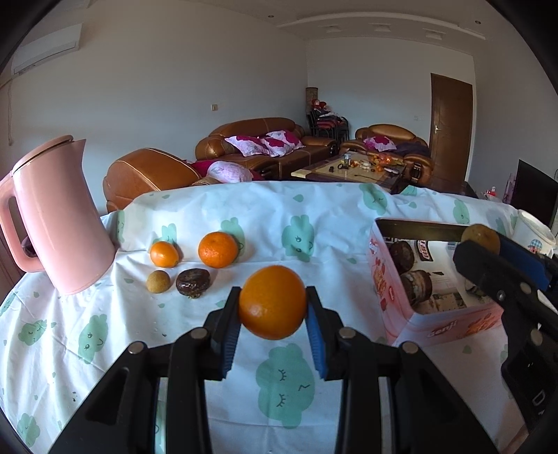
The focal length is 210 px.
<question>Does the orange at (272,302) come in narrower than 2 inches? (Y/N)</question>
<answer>Y</answer>
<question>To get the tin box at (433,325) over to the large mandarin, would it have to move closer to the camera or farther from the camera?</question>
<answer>farther</answer>
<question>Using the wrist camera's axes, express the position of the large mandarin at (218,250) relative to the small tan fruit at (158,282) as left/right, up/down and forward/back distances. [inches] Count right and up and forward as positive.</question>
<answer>[+2.6, +1.4, +1.2]</answer>
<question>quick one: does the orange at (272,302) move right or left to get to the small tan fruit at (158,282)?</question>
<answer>left</answer>
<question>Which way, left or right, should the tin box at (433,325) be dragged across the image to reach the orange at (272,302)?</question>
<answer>left</answer>
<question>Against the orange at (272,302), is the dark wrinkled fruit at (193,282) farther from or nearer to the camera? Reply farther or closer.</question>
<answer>farther</answer>
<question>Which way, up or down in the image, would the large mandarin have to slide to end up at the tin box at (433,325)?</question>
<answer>down</answer>
